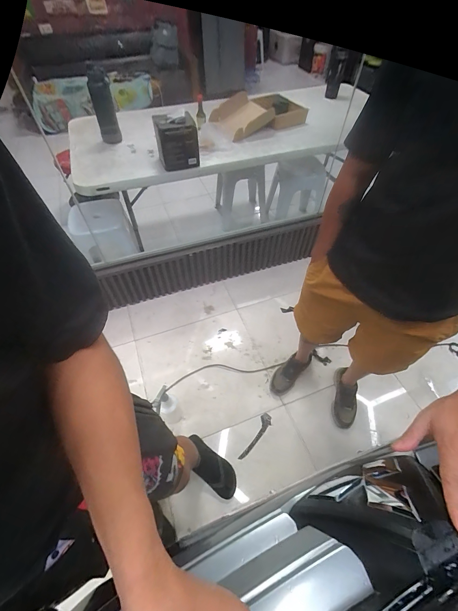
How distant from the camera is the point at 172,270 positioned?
160.7 centimetres

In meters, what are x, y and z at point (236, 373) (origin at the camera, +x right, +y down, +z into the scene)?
(0.041, 0.346, 1.433)

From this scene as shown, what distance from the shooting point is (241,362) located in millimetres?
1465

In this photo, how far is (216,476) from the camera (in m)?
1.13

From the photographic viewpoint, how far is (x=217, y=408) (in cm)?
133.5

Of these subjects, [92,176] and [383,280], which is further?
[92,176]

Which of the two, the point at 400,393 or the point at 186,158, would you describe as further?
the point at 400,393

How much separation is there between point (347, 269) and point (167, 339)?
3.518ft

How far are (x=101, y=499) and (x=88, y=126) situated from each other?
1.66 m

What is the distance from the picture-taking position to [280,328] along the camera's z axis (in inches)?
62.37

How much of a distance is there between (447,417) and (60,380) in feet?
1.48

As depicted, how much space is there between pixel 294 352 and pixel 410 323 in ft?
2.69

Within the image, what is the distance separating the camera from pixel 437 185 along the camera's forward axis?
1.660ft

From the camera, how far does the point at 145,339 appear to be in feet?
5.08

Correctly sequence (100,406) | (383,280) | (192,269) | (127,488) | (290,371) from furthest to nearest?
(192,269), (290,371), (383,280), (100,406), (127,488)

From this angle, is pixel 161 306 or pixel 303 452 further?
pixel 161 306

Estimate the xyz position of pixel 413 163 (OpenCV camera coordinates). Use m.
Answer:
(0.335, -0.257, 0.508)

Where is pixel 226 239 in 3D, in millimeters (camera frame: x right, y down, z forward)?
(-15, -375, 1600)

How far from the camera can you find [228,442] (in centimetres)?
123.3

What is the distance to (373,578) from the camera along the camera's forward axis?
0.28 meters

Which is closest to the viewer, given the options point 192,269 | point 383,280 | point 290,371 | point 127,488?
point 127,488

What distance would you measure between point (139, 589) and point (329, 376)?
4.334ft

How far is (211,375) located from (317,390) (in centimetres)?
52.8
